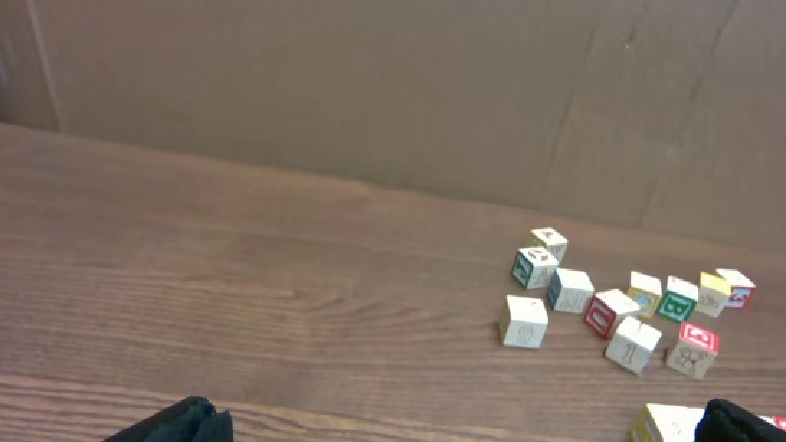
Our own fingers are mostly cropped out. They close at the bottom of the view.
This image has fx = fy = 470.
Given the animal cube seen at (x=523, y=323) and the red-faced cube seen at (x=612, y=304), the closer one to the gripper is the animal cube.
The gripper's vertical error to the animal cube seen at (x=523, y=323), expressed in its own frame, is 13.1 cm down.
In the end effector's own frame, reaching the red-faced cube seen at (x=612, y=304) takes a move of 14.2 cm to the right, 13.8 cm down and 27.3 cm forward.
